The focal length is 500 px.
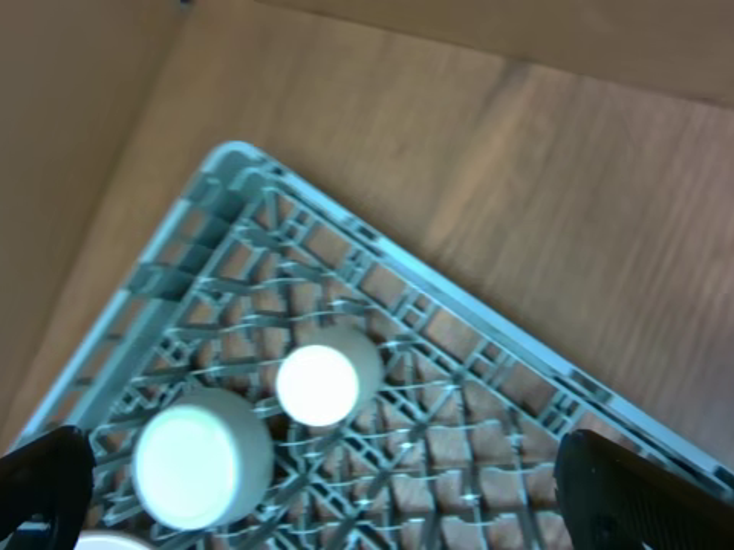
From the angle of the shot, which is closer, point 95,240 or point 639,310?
point 639,310

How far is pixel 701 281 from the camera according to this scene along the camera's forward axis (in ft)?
1.394

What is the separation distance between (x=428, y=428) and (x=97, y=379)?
0.311 metres

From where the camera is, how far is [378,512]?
1.440 ft

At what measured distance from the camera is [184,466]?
38.8 centimetres

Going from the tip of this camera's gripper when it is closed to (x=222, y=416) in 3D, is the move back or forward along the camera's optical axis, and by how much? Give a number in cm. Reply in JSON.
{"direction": "forward", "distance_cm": 30.7}

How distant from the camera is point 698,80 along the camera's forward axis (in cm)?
41.9

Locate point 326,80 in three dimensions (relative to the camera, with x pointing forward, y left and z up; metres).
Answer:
(0.521, 0.044, 0.206)

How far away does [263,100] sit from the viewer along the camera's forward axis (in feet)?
1.749

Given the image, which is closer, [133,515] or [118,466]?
[133,515]

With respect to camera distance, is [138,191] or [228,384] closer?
[228,384]

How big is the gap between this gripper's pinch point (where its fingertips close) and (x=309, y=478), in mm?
388

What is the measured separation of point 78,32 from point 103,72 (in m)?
0.047

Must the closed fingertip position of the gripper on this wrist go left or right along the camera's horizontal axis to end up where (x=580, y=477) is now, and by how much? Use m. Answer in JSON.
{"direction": "right", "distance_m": 0.046}

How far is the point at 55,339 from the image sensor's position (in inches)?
21.36

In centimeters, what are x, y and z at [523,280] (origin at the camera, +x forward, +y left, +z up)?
(45.2, -13.7, -0.5)

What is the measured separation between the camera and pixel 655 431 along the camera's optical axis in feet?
1.037

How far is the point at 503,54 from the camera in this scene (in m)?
0.483

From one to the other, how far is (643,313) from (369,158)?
0.279m

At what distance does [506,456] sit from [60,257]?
507 mm

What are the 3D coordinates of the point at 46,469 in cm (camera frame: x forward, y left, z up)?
(7.6, 5.2, -3.2)

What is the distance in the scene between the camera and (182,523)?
1.256 feet

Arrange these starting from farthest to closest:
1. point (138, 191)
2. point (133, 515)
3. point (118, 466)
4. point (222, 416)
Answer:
point (138, 191) → point (118, 466) → point (133, 515) → point (222, 416)

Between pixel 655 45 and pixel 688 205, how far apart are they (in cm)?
13.3

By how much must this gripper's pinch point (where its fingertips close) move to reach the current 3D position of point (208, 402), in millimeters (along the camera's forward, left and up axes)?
(319, 127, -75)

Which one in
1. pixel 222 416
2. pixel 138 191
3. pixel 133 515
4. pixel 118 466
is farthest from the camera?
pixel 138 191

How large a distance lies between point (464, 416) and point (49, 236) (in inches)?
18.32
